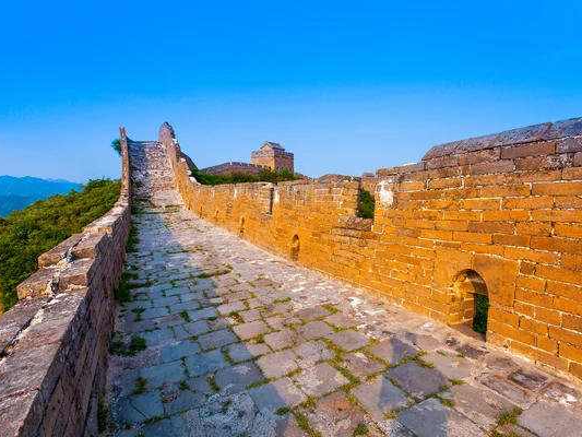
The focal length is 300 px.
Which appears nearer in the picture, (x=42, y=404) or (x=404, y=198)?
(x=42, y=404)

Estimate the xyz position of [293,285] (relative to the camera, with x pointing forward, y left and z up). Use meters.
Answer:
(4.90, -0.03, -1.09)

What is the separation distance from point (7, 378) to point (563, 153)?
383 cm

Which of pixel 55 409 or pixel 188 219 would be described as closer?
pixel 55 409

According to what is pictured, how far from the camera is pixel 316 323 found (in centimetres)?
345

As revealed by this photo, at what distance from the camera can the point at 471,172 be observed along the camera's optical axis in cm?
322

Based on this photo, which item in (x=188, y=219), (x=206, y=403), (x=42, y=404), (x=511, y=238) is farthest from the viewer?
(x=188, y=219)

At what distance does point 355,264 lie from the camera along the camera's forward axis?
4.79 m

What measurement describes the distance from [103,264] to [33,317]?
1611 mm

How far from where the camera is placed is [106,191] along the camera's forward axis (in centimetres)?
1502

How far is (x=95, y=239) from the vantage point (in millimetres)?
3411

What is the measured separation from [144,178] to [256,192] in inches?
582

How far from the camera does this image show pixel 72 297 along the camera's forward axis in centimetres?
205

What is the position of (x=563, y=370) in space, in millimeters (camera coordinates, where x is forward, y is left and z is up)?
(2519, -2195, -1228)

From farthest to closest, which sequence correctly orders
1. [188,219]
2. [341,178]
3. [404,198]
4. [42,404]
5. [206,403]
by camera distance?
[188,219] > [341,178] > [404,198] > [206,403] > [42,404]

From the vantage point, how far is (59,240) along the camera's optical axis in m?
8.19

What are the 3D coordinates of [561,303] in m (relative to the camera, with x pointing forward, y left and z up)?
(2.56, -2.21, -0.69)

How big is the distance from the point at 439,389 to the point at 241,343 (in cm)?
175

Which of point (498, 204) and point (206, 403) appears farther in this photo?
point (498, 204)

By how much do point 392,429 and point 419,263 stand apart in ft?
7.34

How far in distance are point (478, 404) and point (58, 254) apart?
3.73 meters

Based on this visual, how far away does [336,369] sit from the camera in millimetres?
2570

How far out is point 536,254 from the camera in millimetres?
2707
